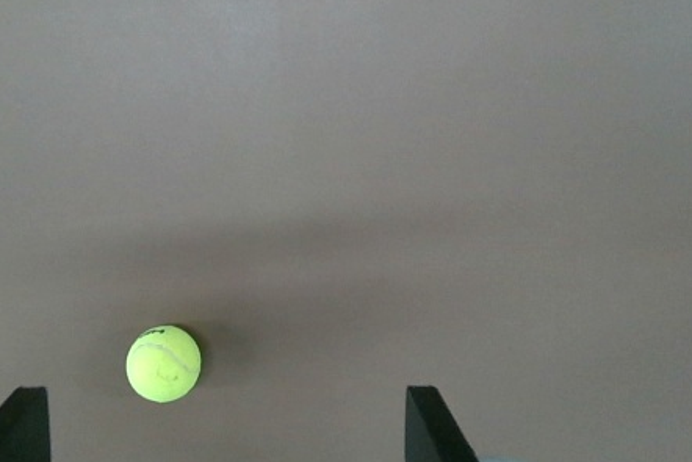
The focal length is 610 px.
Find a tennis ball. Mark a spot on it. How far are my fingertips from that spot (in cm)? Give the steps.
Where the fingertips would meet: at (229, 399), depth ≈ 16.4 cm
Tennis ball: at (163, 357), depth ≈ 53.4 cm
Forward = object depth - fingertip depth = 53.4 - 16.4 = 37.0 cm
Right of the fingertips ≈ -8.2 cm
Down from the fingertips ≈ 10.4 cm
Distance = sqrt(forward^2 + right^2 + down^2) = sqrt(37.0^2 + (-8.2)^2 + 10.4^2) = 39.3 cm
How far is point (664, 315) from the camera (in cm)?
61.2
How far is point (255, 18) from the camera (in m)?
0.57
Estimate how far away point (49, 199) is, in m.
0.59
